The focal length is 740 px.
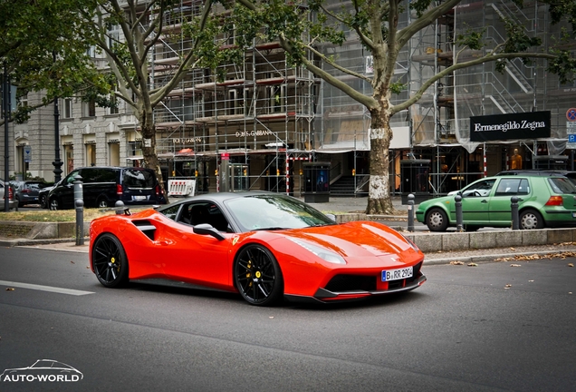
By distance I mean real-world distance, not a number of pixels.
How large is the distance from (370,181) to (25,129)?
45244 mm

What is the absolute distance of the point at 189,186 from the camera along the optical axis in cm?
4412

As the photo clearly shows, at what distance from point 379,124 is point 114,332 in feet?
60.0

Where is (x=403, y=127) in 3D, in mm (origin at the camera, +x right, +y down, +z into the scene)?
(5909, -3499, 37969)

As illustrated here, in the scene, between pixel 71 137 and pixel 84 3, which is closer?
pixel 84 3

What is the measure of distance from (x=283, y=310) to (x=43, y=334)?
2.36m

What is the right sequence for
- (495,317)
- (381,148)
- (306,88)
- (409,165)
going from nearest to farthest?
(495,317) → (381,148) → (409,165) → (306,88)

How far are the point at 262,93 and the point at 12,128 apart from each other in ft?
88.4

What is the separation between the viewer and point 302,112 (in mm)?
43656

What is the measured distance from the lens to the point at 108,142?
181ft

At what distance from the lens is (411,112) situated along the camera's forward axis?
125 feet

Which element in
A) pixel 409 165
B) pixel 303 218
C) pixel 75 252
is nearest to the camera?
pixel 303 218

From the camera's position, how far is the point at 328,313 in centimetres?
750

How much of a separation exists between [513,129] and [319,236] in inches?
991

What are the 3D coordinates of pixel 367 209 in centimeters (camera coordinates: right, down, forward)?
(265, 44, 2480)

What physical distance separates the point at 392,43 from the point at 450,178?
16.4 meters

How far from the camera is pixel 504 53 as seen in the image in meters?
24.0

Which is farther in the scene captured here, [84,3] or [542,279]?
[84,3]

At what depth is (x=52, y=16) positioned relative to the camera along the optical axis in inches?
918

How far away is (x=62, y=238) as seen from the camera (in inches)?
664

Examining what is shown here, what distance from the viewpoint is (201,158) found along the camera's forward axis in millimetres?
47719

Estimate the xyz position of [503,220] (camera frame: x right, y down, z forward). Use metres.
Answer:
(5.18, 0.60, 17.86)

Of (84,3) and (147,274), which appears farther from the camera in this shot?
(84,3)
